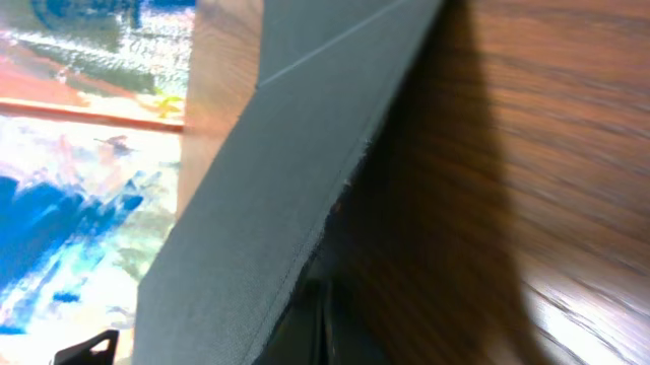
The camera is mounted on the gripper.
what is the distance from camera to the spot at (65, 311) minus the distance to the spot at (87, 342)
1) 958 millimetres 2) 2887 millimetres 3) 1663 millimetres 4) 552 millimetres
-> 4
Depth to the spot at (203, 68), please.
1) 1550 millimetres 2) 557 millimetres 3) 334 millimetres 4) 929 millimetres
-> 2
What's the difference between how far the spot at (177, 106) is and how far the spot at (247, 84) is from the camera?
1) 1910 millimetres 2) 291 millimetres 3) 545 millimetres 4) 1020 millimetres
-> 3
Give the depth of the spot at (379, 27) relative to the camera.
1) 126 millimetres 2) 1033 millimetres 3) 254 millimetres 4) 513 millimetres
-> 1
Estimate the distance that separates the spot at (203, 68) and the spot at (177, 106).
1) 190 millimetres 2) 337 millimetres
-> 2
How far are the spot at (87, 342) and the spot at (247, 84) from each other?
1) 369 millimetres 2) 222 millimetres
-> 1
